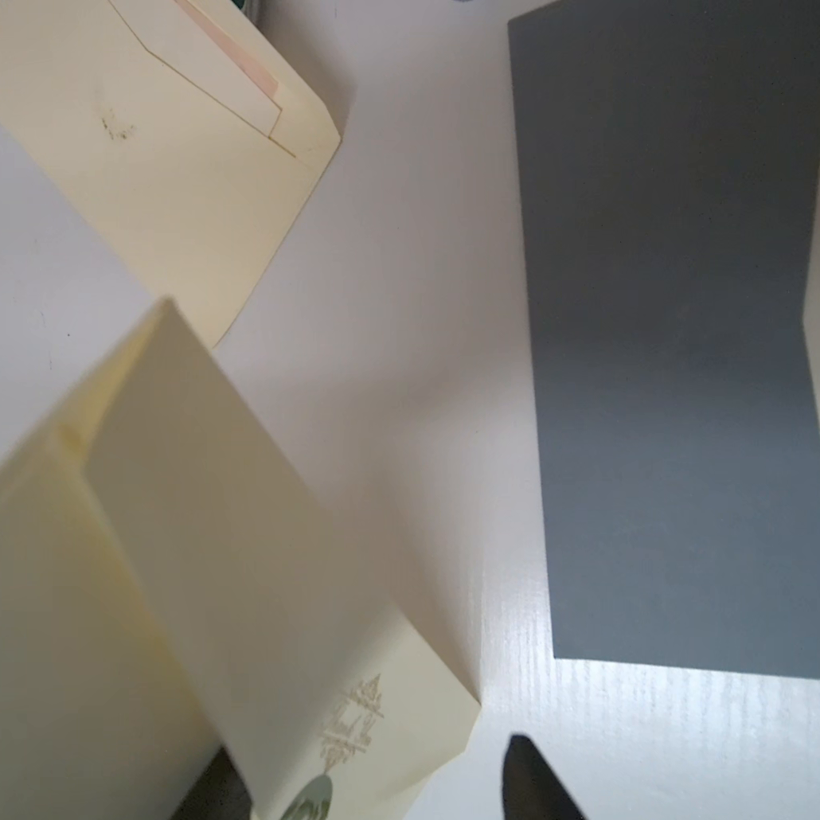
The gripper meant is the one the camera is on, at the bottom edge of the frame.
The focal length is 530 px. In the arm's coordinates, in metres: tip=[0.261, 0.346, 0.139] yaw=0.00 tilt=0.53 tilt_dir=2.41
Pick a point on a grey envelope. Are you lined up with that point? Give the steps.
Grey envelope: at (670, 332)
Spot straight below the gripper: (508, 565)
Gap right in the picture ≈ 0.053 m
Gap up in the picture ≈ 0.083 m
Picture right, in the arm's axes = (cos(yaw), sin(yaw)) = (cos(0.00), sin(0.00)) = (1.000, 0.000)
Picture up, in the arm's axes = (-sin(yaw), cos(yaw)) = (0.000, 1.000)
Move = gap right * picture right + gap up * picture up = 0.053 * (1.000, 0.000) + 0.083 * (0.000, 1.000) = (0.053, 0.083) m
New position = tip + move = (0.261, 0.346) + (0.053, 0.083) = (0.314, 0.429) m
Length of the move = sqrt(0.053^2 + 0.083^2) = 0.098 m
Lined up (within 0.02 m)? 0.098 >= 0.02, so no
